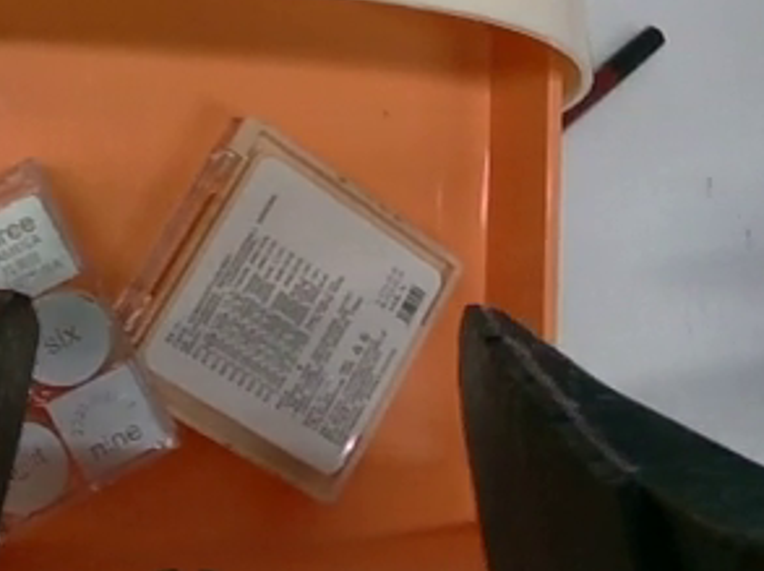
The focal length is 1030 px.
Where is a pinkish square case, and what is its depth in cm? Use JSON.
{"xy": [288, 306], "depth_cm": 24.7}
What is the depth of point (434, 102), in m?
0.276
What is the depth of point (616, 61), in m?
0.514
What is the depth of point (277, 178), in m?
0.247
